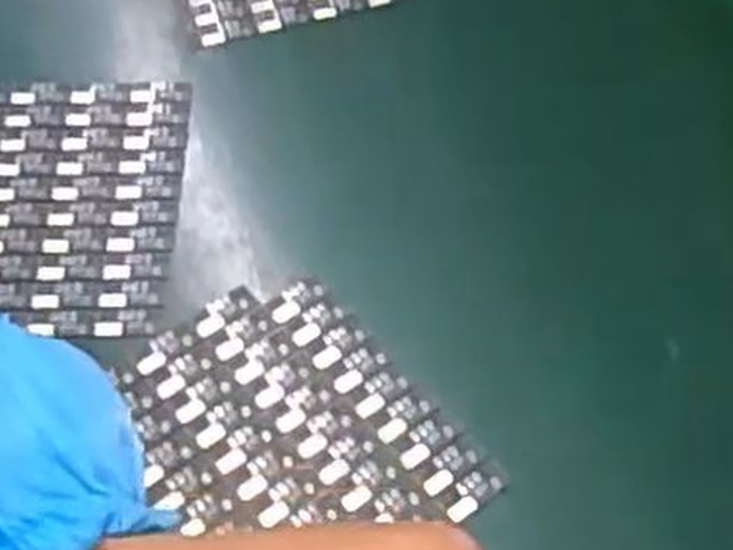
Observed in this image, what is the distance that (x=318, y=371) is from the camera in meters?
0.353

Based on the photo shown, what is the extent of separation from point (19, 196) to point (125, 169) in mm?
33

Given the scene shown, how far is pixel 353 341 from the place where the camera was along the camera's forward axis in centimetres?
35.7

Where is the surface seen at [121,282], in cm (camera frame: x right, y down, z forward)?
(-7.2, 0.2, 37.4)

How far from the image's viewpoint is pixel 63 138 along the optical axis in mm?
405

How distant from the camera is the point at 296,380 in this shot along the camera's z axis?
0.351 meters

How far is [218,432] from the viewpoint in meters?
0.345

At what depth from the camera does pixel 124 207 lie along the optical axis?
0.388 meters

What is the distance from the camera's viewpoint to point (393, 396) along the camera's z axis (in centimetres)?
34.8

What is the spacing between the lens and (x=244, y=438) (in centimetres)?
34.3

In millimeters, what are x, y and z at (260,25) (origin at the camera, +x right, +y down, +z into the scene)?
(-36, -85, 432)

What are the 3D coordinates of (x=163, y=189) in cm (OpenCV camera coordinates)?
(-6.3, -2.6, 39.3)

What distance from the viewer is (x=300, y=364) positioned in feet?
1.164
